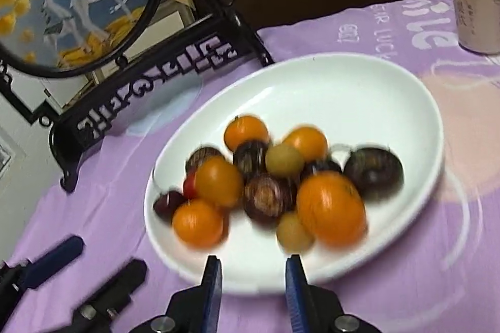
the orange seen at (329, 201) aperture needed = 37 millimetres.
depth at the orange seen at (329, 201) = 171 millimetres.
